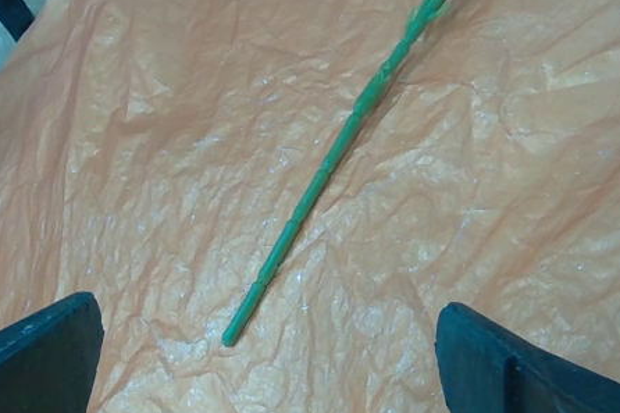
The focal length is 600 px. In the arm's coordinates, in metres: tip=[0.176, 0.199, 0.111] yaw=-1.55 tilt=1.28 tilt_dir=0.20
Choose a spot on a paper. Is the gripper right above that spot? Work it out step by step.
Paper: at (609, 182)
Spot straight below the gripper: (403, 358)
Error right in the picture ≈ 0.078 m
Error up in the picture ≈ 0.053 m
Picture right, in the arm's axes = (cos(yaw), sin(yaw)) = (cos(-1.55), sin(-1.55)) = (0.021, -1.000)
Picture up, in the arm's axes = (-sin(yaw), cos(yaw)) = (1.000, 0.021)
Move = error right × picture right + error up × picture up = 0.078 × (0.021, -1.000) + 0.053 × (1.000, 0.021) = (0.055, -0.077) m
Target = tip + move = (0.176, 0.199) + (0.055, -0.077) = (0.231, 0.122) m
Distance to move = √(0.055² + (-0.077)²) = 0.095 m
Lined up (within 0.02 m)? 0.095 ≥ 0.02, so no
